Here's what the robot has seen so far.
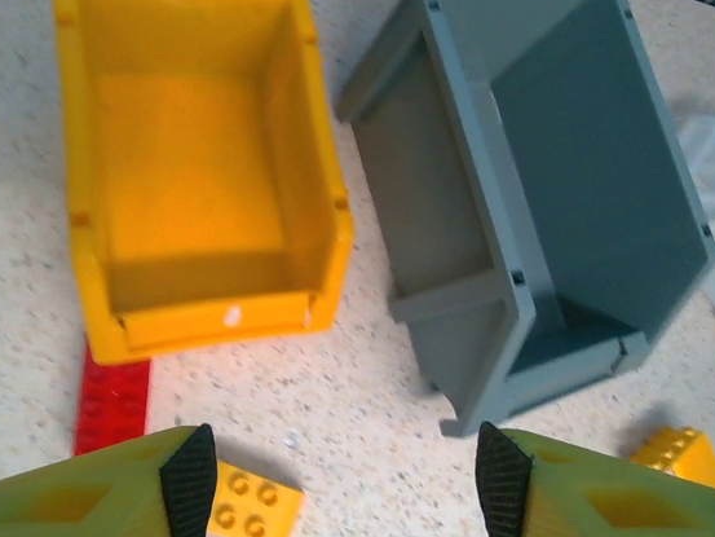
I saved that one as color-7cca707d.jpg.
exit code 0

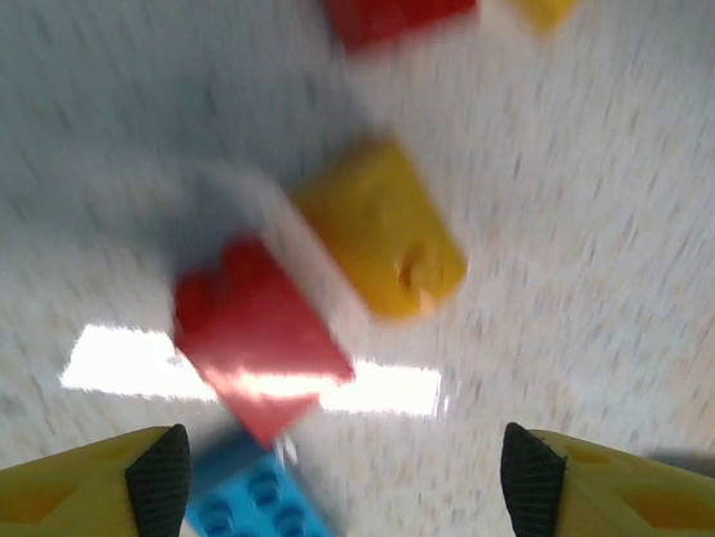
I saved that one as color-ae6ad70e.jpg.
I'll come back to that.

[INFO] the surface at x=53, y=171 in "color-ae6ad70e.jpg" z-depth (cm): 12.5
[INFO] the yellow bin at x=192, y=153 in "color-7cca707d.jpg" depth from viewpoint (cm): 29.4
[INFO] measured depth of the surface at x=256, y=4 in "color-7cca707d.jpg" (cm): 25.3
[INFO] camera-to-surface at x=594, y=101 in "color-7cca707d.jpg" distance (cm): 32.6
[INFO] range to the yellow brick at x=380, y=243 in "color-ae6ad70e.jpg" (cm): 12.8
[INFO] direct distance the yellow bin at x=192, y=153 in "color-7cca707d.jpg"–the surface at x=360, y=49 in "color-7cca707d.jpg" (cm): 15.0
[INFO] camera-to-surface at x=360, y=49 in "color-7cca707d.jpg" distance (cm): 36.2
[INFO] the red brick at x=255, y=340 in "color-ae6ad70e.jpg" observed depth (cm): 12.1
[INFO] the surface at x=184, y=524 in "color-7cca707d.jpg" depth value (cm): 7.8
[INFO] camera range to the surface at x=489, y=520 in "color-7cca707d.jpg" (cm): 9.1
